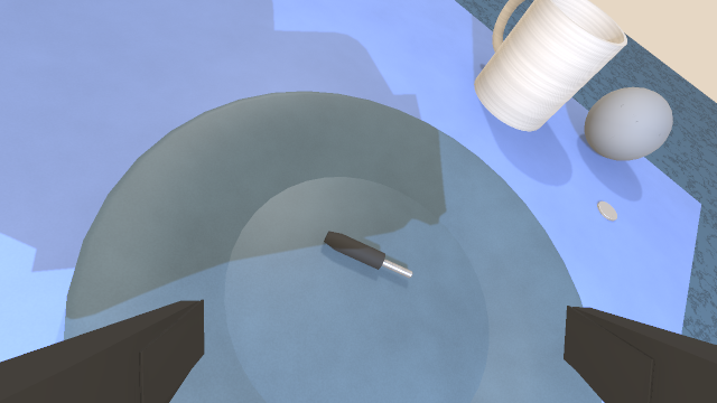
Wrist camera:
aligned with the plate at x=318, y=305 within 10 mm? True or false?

False.

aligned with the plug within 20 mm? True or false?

True.

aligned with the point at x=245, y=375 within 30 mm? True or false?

False.

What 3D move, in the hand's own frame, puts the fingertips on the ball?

Right by 225 mm, then up by 88 mm, then forward by 215 mm.

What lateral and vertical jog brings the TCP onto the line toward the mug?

Right by 139 mm, then up by 133 mm.

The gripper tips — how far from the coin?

289 mm.

